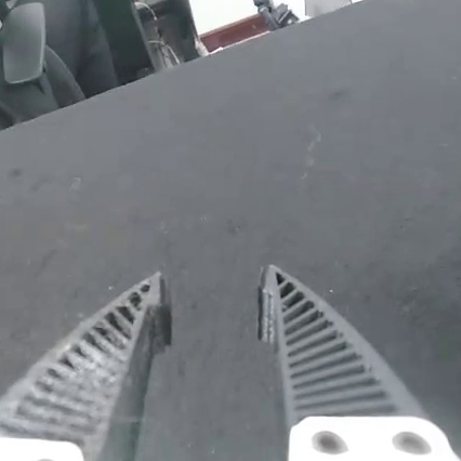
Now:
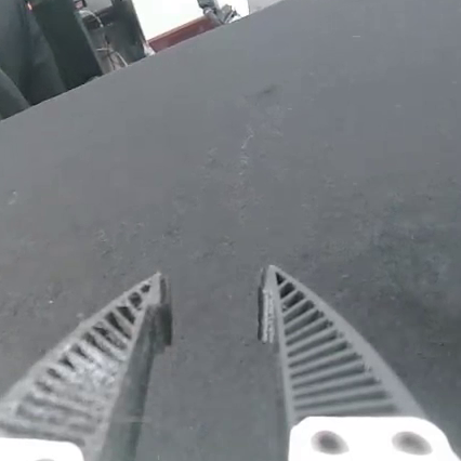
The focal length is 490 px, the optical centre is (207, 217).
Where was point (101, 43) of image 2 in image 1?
[153, 36]
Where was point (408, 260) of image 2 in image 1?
out of view
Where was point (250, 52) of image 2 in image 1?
[317, 54]
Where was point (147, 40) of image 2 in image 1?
[199, 35]
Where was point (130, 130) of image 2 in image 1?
[192, 125]
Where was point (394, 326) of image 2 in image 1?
[460, 343]
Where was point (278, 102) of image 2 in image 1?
[345, 106]
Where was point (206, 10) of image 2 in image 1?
[261, 8]
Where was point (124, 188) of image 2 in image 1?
[185, 183]
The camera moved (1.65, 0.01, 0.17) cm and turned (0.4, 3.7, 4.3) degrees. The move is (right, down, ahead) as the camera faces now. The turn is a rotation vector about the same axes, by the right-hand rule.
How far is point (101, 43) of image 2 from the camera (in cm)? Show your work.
In image 1: (153, 36)
Lens distortion: small
Without the rotation = (153, 36) rotated by (-0.4, -3.7, -4.3) degrees = (107, 44)
Shift in x = 107 − 101 = 6 px, too small to triangulate
Depth ≈ 133.5 cm
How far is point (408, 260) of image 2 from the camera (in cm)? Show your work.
In image 1: out of view, so can't triangulate
Depth ≈ 23.7 cm
